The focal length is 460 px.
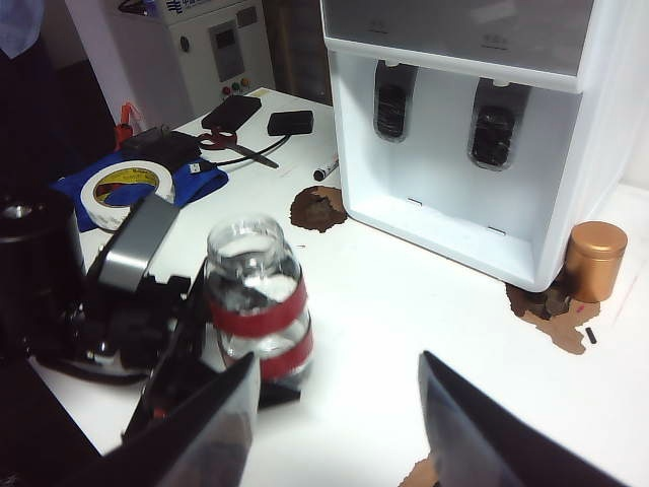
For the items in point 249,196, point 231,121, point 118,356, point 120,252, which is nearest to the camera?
point 120,252

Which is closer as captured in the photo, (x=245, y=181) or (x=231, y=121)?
(x=245, y=181)

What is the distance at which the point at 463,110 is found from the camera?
0.41m

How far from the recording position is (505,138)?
0.38 metres

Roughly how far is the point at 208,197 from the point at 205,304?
343 millimetres

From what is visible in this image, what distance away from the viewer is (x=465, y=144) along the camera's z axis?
439 mm

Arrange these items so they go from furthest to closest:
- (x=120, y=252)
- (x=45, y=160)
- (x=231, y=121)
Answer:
(x=45, y=160), (x=231, y=121), (x=120, y=252)

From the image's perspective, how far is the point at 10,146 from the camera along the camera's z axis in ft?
3.21

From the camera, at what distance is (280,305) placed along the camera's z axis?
290 millimetres

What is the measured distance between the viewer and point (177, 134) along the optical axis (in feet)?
2.24

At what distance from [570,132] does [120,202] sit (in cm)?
51.3

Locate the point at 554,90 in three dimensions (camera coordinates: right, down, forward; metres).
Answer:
(0.167, -0.113, 0.347)

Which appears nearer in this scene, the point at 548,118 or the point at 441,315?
the point at 548,118

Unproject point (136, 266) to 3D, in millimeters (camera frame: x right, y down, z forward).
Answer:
(-117, 15, 280)

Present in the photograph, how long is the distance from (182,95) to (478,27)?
1696mm

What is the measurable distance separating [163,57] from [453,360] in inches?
67.99

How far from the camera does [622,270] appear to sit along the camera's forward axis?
1.527 feet

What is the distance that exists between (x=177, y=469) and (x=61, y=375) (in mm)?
438

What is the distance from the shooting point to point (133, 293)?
29.3 cm

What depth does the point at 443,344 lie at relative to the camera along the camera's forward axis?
42.1 centimetres

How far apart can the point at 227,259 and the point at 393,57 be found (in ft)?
0.76

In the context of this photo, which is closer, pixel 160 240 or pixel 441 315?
pixel 160 240

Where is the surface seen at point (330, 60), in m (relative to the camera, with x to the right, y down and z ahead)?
(0.000, -0.175, 0.446)
